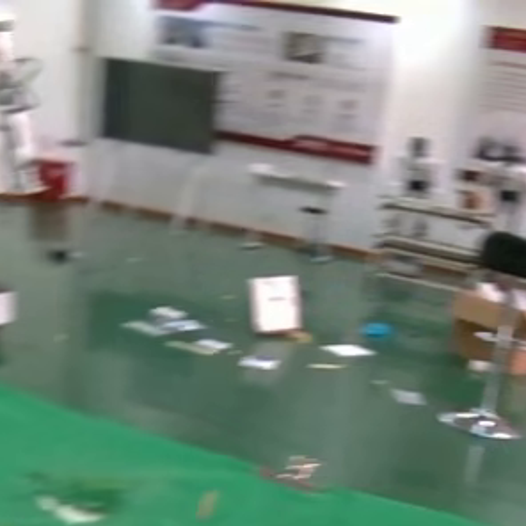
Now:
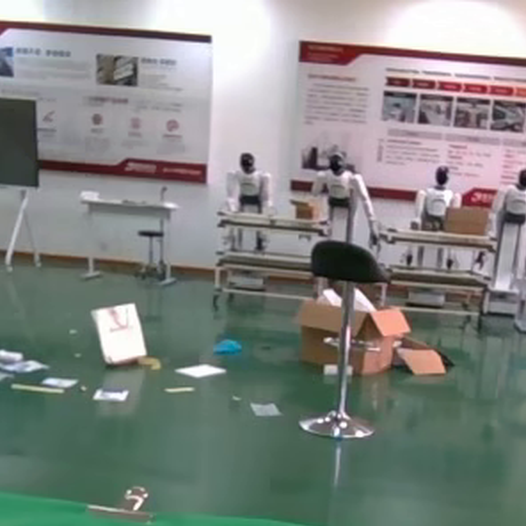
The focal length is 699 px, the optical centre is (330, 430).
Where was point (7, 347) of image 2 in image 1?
[169, 305]
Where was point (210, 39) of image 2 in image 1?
[397, 20]
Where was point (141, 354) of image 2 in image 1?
[294, 327]
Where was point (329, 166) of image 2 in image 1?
[502, 157]
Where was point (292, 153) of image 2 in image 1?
[465, 141]
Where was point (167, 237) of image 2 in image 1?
[328, 215]
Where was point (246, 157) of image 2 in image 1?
[417, 141]
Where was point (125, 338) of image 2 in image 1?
[282, 309]
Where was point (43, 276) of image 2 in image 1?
[207, 242]
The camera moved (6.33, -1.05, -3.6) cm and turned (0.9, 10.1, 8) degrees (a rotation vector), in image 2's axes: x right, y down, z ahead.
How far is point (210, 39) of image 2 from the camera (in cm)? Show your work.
In image 1: (397, 20)
Lens distortion: too large to triangulate
Depth by eye ≈ 457.1 cm
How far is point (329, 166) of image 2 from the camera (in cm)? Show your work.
In image 1: (502, 157)
Lens distortion: small
With the camera's turn undone = (502, 157) rotated by (-0.9, -10.1, -8) degrees = (338, 163)
Shift in x = 338 - 329 = 9 px, too small to triangulate
Depth by eye ≈ 475.5 cm
